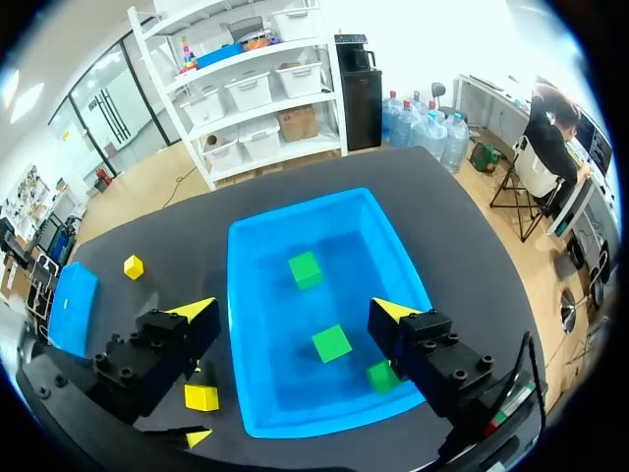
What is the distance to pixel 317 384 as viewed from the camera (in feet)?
0.561

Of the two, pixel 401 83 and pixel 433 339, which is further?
pixel 401 83

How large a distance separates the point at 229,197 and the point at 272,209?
0.107m

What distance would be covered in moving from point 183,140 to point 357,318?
5.097 ft

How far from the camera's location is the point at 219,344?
21.7cm

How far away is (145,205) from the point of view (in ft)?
6.019

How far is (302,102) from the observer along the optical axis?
3.877ft

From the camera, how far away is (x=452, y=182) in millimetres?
303

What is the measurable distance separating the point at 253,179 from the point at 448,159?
4.627ft

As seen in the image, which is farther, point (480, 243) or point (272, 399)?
point (480, 243)

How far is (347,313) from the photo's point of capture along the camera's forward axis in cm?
21.4

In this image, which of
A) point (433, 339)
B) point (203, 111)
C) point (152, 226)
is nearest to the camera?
point (433, 339)

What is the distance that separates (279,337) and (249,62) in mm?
1845

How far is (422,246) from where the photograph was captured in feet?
0.814

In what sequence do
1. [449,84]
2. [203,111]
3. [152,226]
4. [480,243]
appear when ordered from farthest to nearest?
[449,84] > [203,111] > [152,226] > [480,243]

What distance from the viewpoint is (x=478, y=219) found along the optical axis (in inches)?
9.74

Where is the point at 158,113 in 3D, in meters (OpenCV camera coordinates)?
(-2.287, -1.850, 2.335)

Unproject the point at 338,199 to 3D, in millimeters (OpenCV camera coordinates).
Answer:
(40, -34, 228)

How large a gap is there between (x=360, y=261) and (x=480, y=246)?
0.193 meters

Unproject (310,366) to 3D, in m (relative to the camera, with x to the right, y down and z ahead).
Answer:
(0.008, 0.145, 0.185)

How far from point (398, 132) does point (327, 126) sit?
61.5 cm

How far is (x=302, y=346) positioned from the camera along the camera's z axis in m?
0.200

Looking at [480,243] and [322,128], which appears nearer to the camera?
[480,243]
